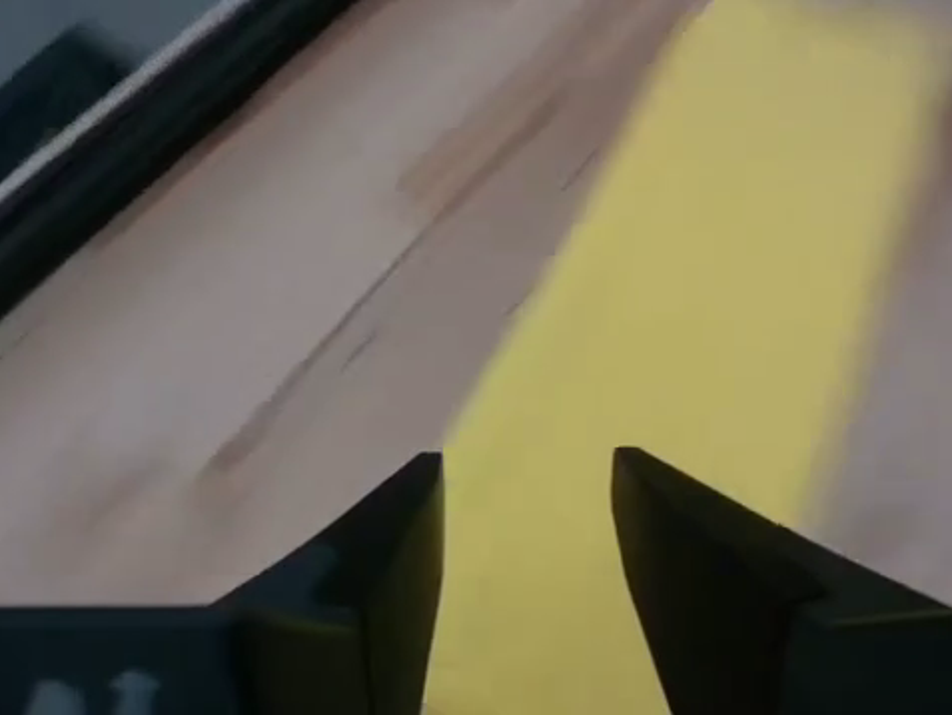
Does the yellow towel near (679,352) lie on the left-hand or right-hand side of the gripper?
right
